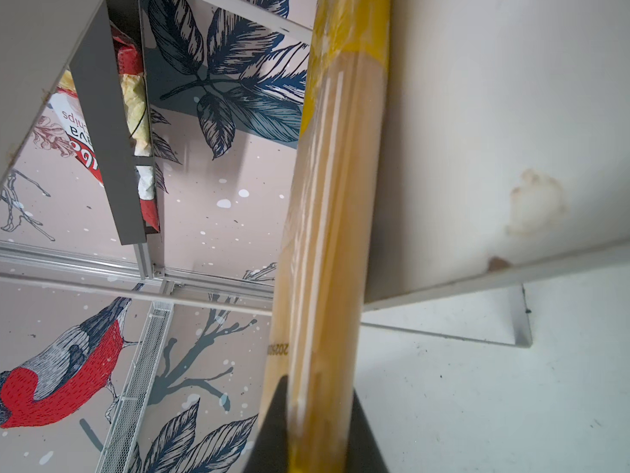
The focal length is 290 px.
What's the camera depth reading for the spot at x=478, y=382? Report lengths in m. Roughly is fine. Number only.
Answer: 0.24
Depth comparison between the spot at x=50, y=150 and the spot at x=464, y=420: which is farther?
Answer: spot at x=50, y=150
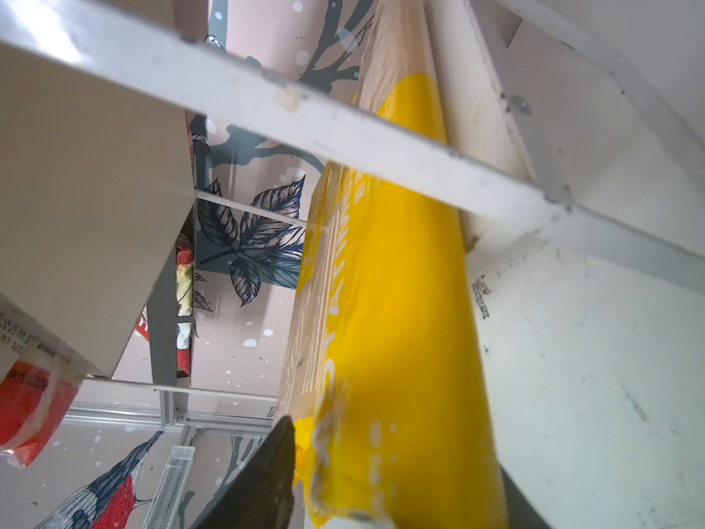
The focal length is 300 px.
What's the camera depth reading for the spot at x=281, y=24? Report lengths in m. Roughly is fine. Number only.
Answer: 0.39
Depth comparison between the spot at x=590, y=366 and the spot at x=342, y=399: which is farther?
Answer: spot at x=590, y=366
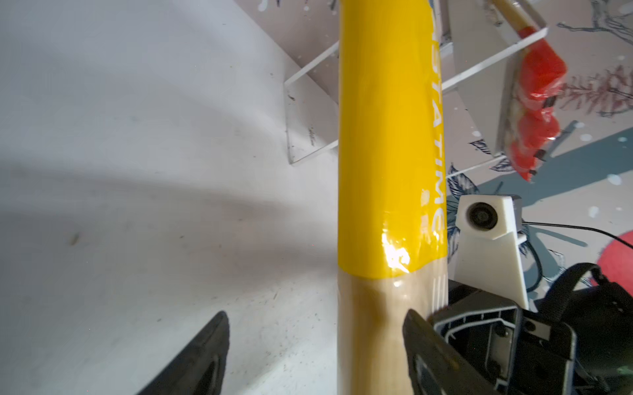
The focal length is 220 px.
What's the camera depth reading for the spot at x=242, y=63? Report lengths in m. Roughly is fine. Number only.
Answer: 0.38
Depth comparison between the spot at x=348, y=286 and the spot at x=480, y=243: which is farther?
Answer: spot at x=480, y=243
